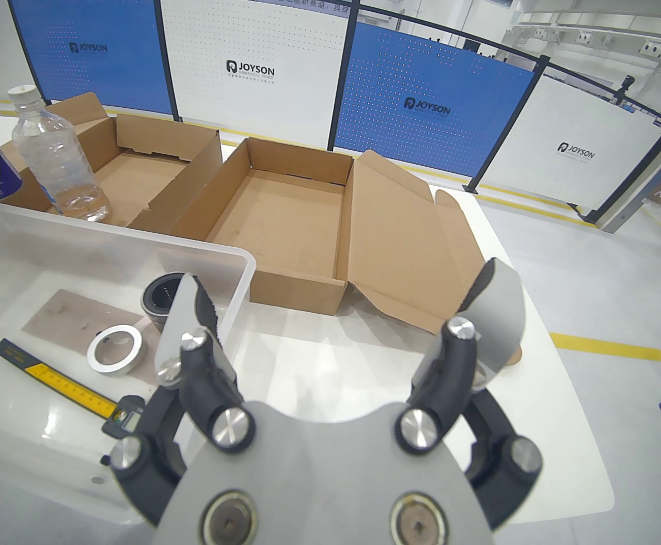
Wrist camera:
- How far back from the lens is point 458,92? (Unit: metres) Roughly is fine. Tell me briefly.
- 1.9 m.
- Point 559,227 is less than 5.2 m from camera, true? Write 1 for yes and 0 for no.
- 1
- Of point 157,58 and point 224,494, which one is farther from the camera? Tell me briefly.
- Probably point 157,58.
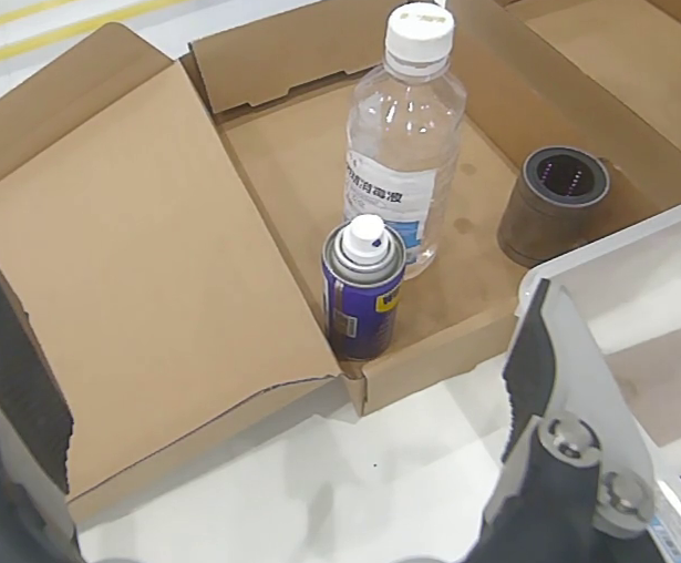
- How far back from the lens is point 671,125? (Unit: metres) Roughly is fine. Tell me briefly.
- 0.5 m.
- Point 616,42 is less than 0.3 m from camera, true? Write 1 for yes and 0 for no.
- 0
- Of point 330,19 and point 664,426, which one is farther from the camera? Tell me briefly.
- Probably point 330,19.
